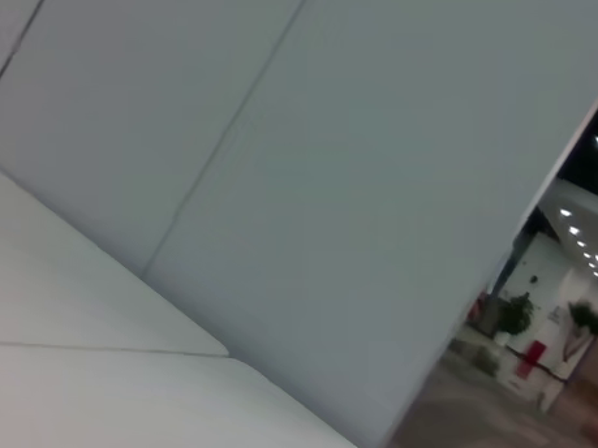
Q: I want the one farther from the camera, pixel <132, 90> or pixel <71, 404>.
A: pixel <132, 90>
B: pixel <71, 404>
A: A
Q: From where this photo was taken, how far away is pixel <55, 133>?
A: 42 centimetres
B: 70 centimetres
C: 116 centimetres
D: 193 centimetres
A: C
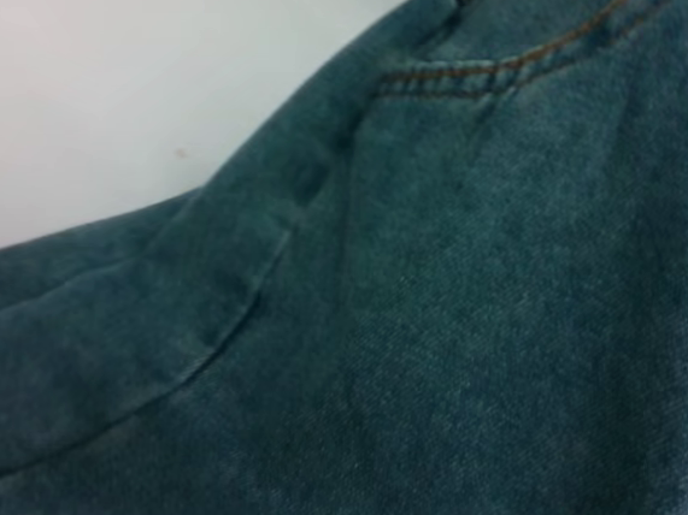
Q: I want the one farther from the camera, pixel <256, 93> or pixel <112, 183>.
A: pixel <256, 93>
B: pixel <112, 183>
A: A
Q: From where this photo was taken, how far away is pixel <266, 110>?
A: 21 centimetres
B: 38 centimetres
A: B
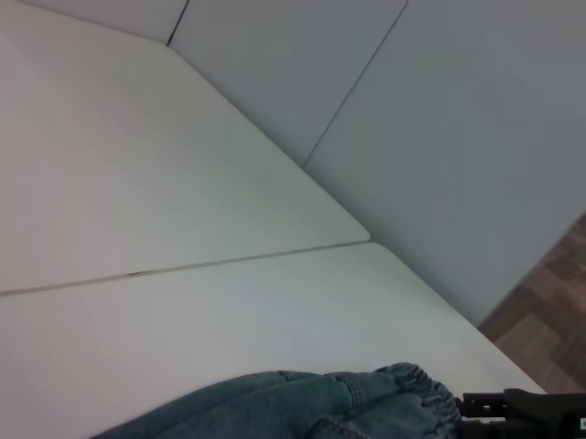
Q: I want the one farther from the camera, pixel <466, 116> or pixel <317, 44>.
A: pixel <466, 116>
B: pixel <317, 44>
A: B
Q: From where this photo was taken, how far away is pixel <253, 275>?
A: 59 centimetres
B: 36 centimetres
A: A
